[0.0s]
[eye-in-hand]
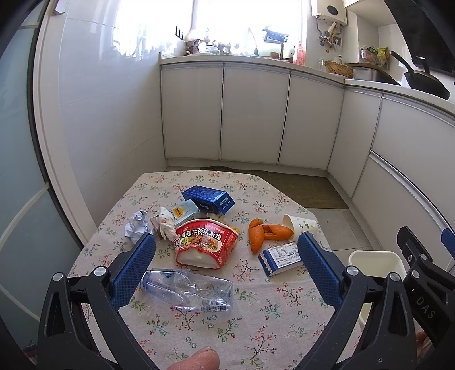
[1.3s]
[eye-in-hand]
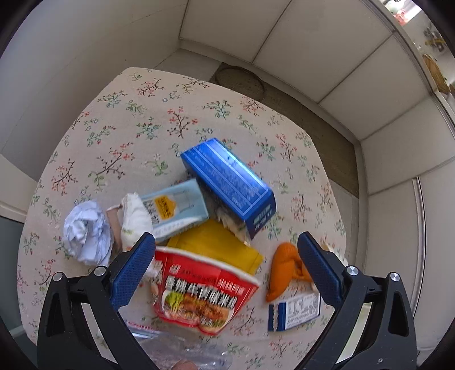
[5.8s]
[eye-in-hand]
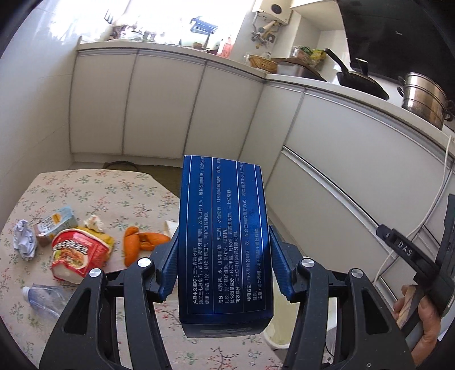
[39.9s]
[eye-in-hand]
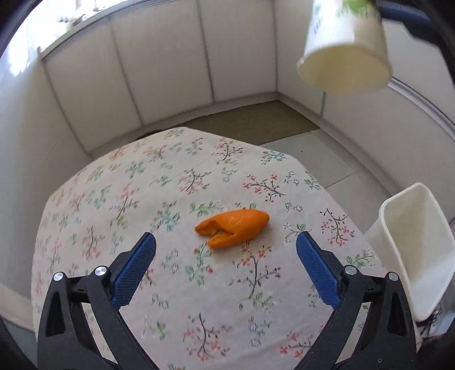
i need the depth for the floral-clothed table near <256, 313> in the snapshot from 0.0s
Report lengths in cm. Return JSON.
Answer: {"result_cm": 24.5}
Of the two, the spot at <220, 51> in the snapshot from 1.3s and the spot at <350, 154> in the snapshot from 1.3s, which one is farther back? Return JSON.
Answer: {"result": "spot at <350, 154> in the snapshot from 1.3s"}
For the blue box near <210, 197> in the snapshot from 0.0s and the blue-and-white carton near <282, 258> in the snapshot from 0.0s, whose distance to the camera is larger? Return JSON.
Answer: {"result": "blue box"}
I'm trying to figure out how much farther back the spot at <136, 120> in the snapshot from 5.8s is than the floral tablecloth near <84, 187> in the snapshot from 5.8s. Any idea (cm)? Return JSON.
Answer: {"result_cm": 48.8}
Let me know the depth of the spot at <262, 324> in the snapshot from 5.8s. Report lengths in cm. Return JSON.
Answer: {"result_cm": 8.2}
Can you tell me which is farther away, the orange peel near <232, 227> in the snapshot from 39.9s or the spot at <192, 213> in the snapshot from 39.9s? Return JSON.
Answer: {"result": "spot at <192, 213> in the snapshot from 39.9s"}
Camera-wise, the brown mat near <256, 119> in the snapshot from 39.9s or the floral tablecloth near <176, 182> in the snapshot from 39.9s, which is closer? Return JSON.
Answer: {"result": "floral tablecloth"}
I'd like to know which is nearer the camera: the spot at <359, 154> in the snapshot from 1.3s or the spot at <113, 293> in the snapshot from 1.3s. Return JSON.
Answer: {"result": "spot at <113, 293> in the snapshot from 1.3s"}
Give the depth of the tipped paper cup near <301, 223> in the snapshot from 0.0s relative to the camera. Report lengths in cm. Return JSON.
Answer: {"result_cm": 39.1}
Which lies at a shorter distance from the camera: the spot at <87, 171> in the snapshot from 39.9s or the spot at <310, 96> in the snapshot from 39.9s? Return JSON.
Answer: {"result": "spot at <87, 171> in the snapshot from 39.9s"}
